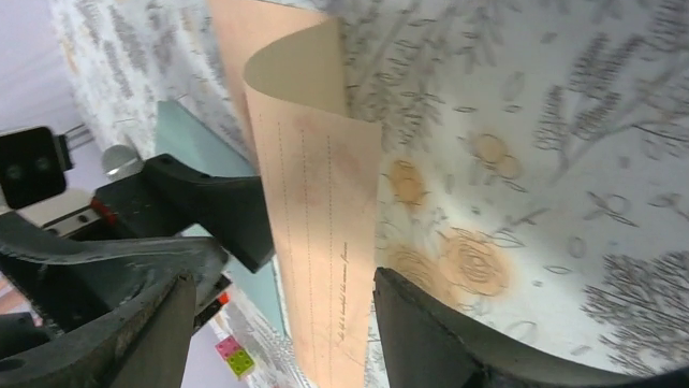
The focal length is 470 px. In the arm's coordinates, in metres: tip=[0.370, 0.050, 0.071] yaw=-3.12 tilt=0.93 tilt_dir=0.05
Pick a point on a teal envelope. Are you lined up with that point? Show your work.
Teal envelope: at (186, 139)
Going straight down, the gripper lands at: (321, 249)
Error right in the image ≈ -0.221 m
Error up in the image ≈ -0.132 m (measured parallel to the ground, though from here the point appears above the landing spot)
Image right, in the arm's axes = (cos(yaw), sin(yaw)) = (cos(-3.12), sin(-3.12)) = (-1.000, -0.022)
Image up, in the arm's axes = (-sin(yaw), cos(yaw)) = (0.022, -1.000)
Move = error right × image right + error up × image up = -0.221 × (-1.000, -0.022) + (-0.132) × (0.022, -1.000) = (0.218, 0.137) m
Target = tip + move = (0.370, 0.050) + (0.218, 0.137) = (0.588, 0.187) m
Distance to move = √(0.218² + 0.137²) = 0.257 m
Lined up (within 0.02 m)? 0.257 ≥ 0.02, so no
